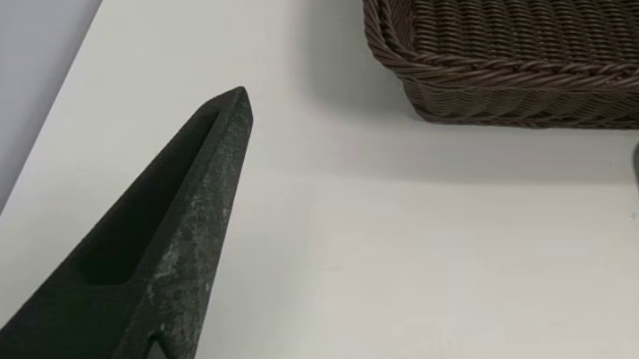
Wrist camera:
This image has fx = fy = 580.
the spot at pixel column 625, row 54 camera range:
42.3 centimetres
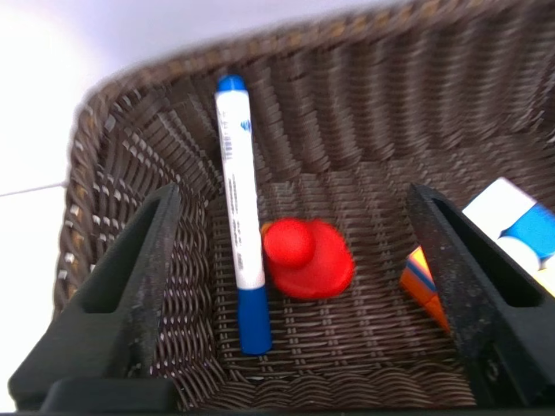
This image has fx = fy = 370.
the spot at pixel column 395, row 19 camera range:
17.4 centimetres
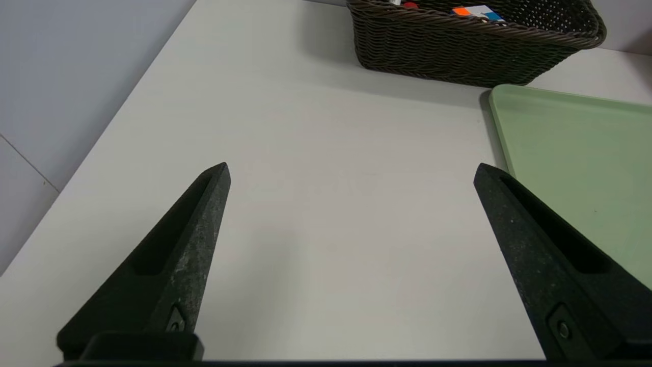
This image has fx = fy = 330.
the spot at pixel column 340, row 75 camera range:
42.5 centimetres
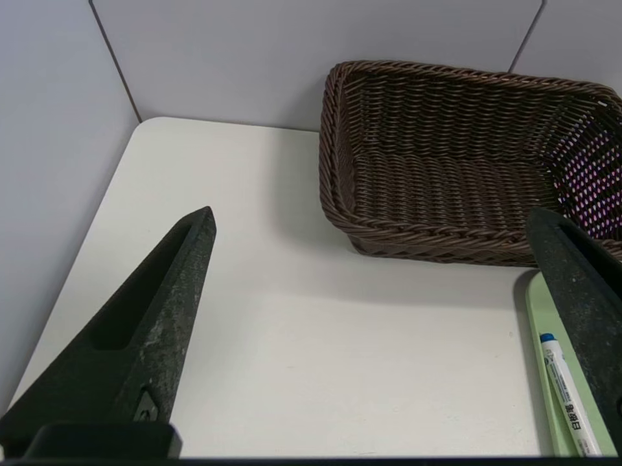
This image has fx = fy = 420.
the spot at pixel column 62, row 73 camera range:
36.8 centimetres
